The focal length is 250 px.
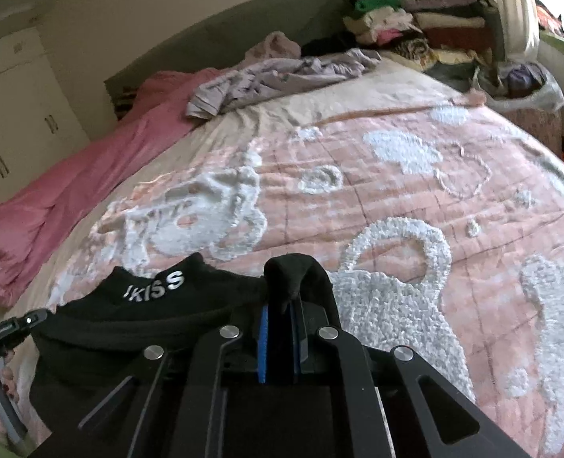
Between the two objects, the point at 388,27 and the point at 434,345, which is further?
the point at 388,27

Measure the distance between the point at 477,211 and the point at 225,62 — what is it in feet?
5.753

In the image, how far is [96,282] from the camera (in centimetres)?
29.9

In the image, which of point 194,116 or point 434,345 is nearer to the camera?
point 434,345

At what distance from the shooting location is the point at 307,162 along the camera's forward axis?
345 millimetres

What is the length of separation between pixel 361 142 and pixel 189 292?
31.1cm

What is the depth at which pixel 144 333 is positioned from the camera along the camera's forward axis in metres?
0.167

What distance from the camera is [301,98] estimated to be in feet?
2.031

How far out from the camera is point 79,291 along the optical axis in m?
0.300

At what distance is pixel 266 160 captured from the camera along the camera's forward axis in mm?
390

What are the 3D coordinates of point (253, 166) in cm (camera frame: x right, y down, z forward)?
(-4.6, -10.0, 37.9)

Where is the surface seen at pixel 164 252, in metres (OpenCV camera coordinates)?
(-0.155, 0.032, 0.297)

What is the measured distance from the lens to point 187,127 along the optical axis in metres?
0.776

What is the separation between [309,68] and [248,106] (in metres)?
0.241

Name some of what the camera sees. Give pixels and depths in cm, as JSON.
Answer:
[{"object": "crumpled lilac garment", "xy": [282, 74], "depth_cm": 68.2}, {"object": "white-lettered collar", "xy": [154, 283], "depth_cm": 23.1}, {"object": "green headboard", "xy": [222, 38], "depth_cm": 131.4}]

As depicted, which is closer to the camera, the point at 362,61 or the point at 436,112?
the point at 436,112

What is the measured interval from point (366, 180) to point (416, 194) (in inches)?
2.52

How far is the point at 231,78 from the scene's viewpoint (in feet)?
2.599
